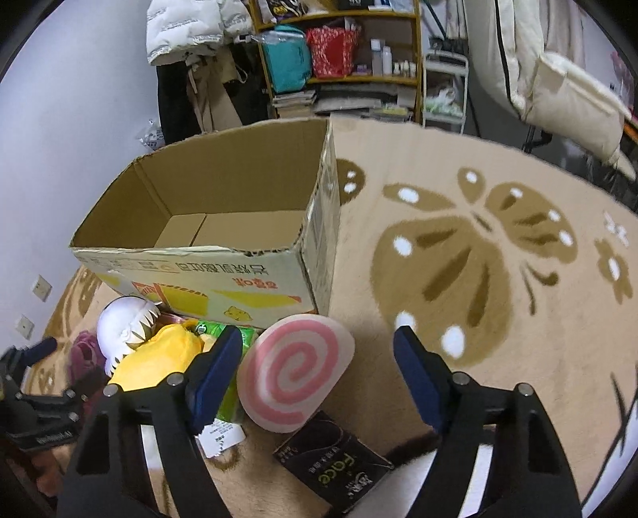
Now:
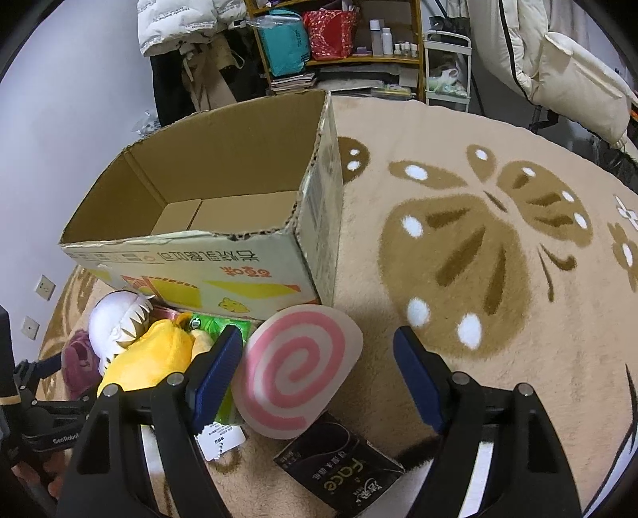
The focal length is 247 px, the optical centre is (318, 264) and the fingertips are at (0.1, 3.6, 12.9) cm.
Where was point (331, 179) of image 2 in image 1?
[330, 201]
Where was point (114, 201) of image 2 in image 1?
[123, 210]
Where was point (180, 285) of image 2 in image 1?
[191, 293]
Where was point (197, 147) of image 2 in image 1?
[205, 165]
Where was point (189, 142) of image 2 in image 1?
[198, 160]
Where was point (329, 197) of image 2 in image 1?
[327, 218]
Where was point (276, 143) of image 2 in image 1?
[280, 166]
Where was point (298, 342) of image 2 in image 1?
[298, 347]
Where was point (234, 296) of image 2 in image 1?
[240, 305]
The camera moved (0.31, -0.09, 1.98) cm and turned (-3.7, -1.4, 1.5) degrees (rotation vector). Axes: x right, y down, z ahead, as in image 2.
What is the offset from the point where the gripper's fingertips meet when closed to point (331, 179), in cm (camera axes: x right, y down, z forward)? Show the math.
Match in image 1: (330, 201)
Lens distortion: small
With the camera's turn undone = (330, 201) rotated by (3.7, 1.4, -1.5) degrees = (334, 183)
Parallax in y = 183 − 179 = 4 px, too small to triangulate
Depth ≈ 15.8 cm
Right of the camera ≈ 0.9 cm
Down from the camera ≈ -5.7 cm
Offset = (right, down, depth) − fingertips = (0.9, -5.7, 15.8) − (0.1, 3.6, 12.9) = (0.8, -9.3, 2.9) cm
Between the fingers? no
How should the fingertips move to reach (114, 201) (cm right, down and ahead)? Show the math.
Match in image 1: (123, 210)
Lens distortion: too large to triangulate
Depth ≈ 20.1 cm
Right of the camera ≈ -23.2 cm
Down from the camera ≈ -7.2 cm
Offset = (right, down, depth) − fingertips = (-23.2, -7.2, 20.1) − (0.1, 3.6, 12.9) = (-23.3, -10.8, 7.2) cm
Between the fingers? no
